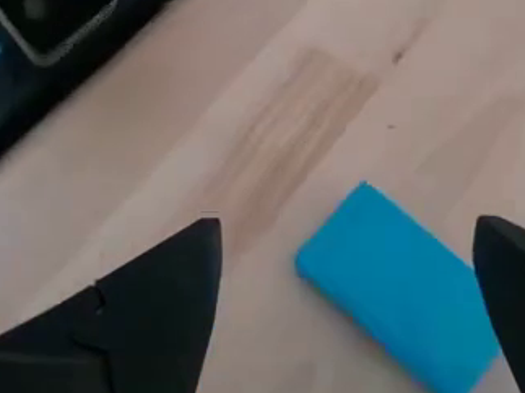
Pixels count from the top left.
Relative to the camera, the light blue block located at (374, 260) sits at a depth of 16.0 centimetres.
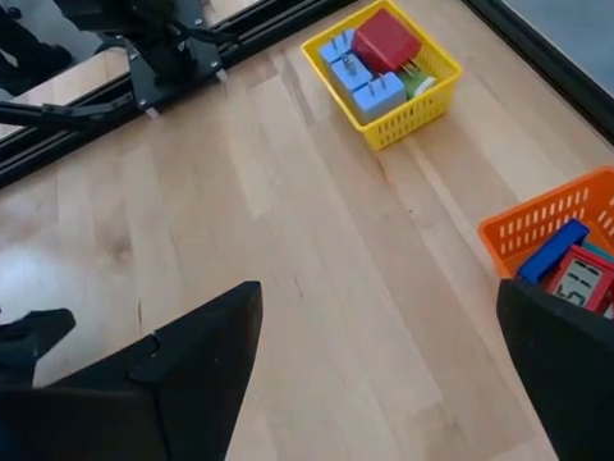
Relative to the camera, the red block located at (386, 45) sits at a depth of 40.9 centimetres.
